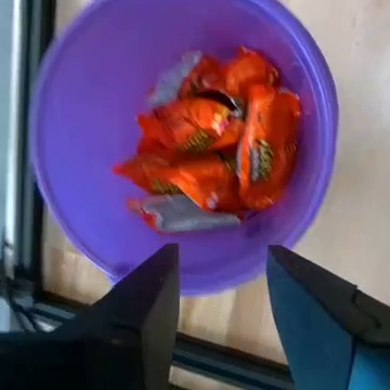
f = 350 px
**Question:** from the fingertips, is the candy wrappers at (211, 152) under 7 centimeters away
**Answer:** No.

